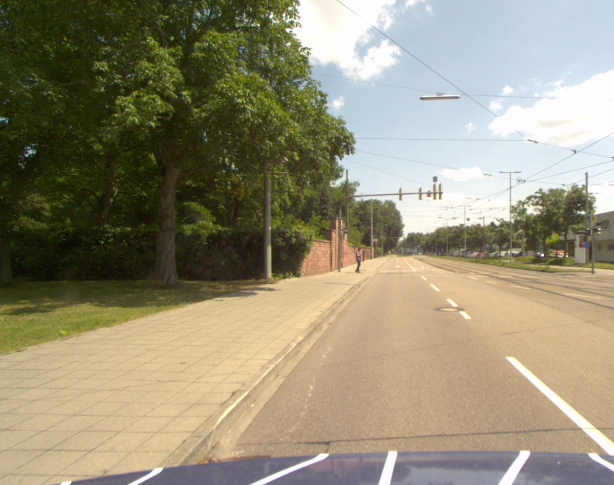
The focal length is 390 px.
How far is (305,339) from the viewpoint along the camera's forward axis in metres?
7.21

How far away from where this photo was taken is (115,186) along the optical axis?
20967 millimetres

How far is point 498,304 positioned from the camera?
31.7 ft

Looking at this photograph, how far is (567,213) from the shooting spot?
45995 mm

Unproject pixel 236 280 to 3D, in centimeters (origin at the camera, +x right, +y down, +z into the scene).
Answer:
(-283, 170, 1847)

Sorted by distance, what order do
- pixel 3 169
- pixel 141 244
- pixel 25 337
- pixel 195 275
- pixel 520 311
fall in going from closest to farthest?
pixel 25 337 → pixel 520 311 → pixel 3 169 → pixel 195 275 → pixel 141 244

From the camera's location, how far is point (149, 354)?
6471 mm

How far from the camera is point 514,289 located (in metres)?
13.3

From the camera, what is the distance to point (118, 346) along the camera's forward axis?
7.07 m

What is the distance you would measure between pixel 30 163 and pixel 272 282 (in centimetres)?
934

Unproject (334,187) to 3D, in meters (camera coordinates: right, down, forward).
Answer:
(5.67, -9.58, 70.19)

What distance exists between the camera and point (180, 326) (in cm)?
852

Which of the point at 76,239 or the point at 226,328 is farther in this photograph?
the point at 76,239

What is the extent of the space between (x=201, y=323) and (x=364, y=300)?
18.6 ft

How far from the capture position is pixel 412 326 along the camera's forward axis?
796 centimetres

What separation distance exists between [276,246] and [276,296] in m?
5.64

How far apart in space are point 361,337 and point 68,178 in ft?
66.5

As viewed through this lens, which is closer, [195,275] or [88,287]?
[88,287]

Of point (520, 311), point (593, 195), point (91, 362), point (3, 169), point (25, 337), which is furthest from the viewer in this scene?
point (593, 195)

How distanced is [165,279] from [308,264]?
775 cm

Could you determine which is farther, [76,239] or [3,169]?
[76,239]

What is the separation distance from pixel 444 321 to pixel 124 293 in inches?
423

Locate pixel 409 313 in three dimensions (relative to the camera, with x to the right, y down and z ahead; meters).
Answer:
(2.51, 1.71, 9.05)
